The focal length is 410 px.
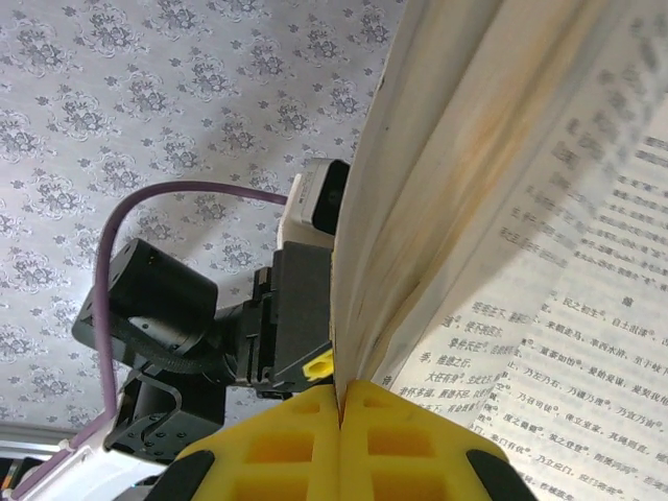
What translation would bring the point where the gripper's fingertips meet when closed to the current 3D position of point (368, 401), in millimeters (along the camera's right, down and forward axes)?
(6, -5, -11)

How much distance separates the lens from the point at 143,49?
1.769ft

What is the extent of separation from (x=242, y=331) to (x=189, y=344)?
0.06m

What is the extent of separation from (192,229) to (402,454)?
0.60 metres

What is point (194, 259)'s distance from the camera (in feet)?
2.09

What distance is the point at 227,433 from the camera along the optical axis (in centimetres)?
6.9

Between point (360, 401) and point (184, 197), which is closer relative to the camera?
point (360, 401)

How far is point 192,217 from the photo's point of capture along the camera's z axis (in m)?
0.62

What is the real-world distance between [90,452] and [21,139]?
438mm

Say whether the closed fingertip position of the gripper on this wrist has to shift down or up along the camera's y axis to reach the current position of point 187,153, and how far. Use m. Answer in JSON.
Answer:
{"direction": "up", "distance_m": 0.177}

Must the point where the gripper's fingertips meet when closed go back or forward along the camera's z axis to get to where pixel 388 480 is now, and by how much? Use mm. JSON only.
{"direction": "back", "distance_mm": 34}

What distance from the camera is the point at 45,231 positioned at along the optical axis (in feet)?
1.86

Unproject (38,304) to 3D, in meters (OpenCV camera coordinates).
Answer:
(-0.435, 0.078, 0.590)

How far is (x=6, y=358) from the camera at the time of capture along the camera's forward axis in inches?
23.61

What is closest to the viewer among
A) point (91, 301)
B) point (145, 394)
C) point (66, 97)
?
point (91, 301)

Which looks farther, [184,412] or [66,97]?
[66,97]

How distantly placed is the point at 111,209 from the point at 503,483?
25.06 inches

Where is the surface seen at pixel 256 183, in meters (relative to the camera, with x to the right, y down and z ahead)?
(-0.123, -0.105, 0.633)

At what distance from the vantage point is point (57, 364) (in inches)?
24.54

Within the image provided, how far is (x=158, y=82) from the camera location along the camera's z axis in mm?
555

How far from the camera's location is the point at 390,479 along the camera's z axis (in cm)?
5.9

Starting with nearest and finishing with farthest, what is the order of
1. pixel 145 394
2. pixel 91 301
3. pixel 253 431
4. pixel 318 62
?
pixel 253 431, pixel 91 301, pixel 145 394, pixel 318 62

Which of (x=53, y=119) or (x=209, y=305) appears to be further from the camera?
(x=53, y=119)

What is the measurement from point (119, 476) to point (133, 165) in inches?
16.28

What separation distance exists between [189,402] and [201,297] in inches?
2.90

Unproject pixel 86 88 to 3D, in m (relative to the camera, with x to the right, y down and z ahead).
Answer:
(-0.329, -0.215, 0.533)

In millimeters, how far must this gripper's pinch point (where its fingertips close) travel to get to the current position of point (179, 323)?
173
